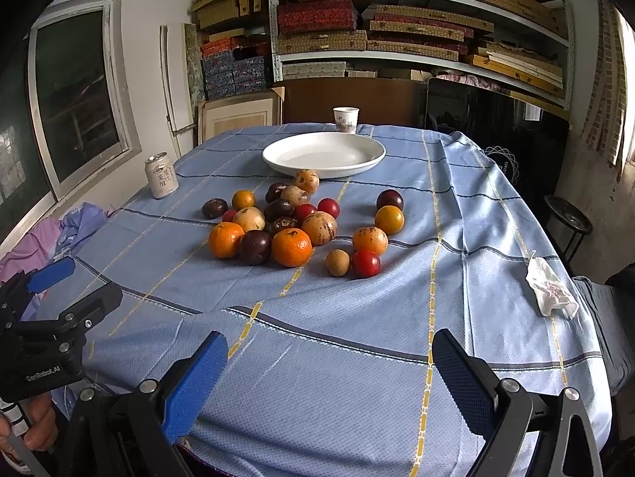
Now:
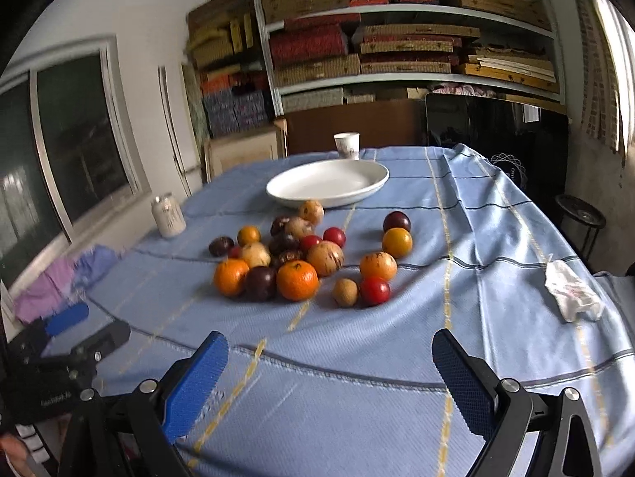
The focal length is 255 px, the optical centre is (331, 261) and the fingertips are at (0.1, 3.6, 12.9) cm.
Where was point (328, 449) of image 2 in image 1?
[319, 411]
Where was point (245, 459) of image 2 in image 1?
[240, 419]
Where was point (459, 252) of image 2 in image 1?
[448, 236]
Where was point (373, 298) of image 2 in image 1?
[364, 270]
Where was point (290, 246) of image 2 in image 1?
[285, 213]
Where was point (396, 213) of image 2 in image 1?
[390, 192]
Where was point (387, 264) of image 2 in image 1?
[379, 240]
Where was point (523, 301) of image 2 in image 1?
[504, 290]
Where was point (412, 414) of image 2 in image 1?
[396, 382]
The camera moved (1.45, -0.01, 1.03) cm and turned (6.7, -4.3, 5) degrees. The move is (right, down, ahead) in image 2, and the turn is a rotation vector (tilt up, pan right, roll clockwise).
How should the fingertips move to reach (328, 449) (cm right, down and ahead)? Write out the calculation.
In image 1: (319, 411)
Lens distortion: large, but it has little effect on this depth
With the camera's turn undone = (319, 411) rotated by (-6.7, 4.3, -5) degrees = (354, 454)
Shift in x = 354 - 328 = 26 px
Pixels from centre = 354 - 331 = 23 px
Depth = (focal length · move right - pixels from centre · move ahead) / shift = (255 · 1.45 - 23 · 1.03) / 26 = (369.75 - 23.69) / 26 = 346.06 / 26 = 13.3 cm
Right of the camera ≈ -0.2 cm
Down from the camera ≈ 12.3 cm
Offset = (right, down, depth) - fingertips = (-0.2, 12.3, 13.3) - (0.1, 3.6, 12.9) = (-0.3, 8.7, 0.4) cm
Would closing now pinch that exact spot? no
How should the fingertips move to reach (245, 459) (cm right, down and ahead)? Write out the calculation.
In image 1: (240, 419)
Lens distortion: too large to triangulate
Depth ≈ 12.6 cm
Right of the camera ≈ -5.8 cm
Down from the camera ≈ 13.4 cm
Offset = (right, down, depth) - fingertips = (-5.8, 13.4, 12.6) - (0.1, 3.6, 12.9) = (-5.9, 9.8, -0.3) cm
Would closing now pinch that exact spot? no
